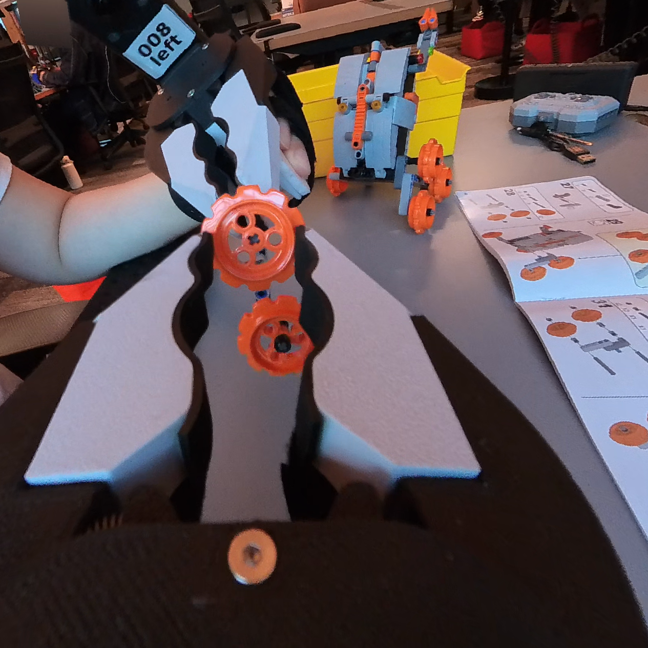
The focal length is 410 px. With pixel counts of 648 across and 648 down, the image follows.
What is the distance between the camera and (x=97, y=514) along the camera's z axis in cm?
6.0

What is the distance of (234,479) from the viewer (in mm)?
233

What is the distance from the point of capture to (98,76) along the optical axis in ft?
8.927

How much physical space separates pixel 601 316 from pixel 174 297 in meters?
0.279

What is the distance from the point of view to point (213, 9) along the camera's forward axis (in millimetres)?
1676

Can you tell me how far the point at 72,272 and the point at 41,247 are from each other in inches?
1.54

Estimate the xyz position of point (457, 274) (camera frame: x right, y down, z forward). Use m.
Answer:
(0.102, -0.042, 0.345)

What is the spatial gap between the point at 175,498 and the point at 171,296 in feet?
0.554

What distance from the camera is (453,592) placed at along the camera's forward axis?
5.5 cm

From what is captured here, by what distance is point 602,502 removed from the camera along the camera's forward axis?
0.214m

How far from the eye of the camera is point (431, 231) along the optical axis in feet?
1.311

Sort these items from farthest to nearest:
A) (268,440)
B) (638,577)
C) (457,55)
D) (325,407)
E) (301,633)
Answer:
1. (457,55)
2. (268,440)
3. (638,577)
4. (325,407)
5. (301,633)

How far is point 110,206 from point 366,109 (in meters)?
0.261

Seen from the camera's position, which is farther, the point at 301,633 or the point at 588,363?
the point at 588,363

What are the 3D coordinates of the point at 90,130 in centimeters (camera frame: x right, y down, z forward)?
(-182.7, -152.0, 282.0)

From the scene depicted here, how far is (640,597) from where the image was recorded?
0.189 m
